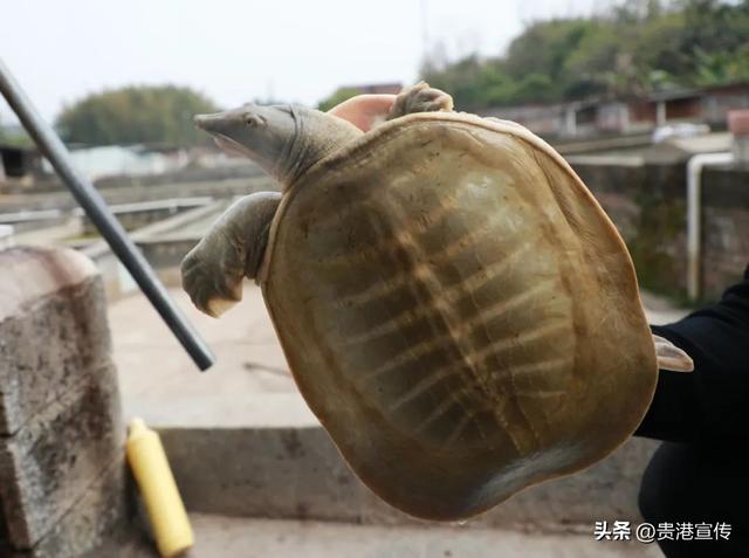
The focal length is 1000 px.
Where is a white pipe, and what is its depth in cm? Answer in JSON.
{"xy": [696, 214], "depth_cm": 481.1}
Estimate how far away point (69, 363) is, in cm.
219.7
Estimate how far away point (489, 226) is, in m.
1.434
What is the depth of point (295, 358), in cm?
153.4
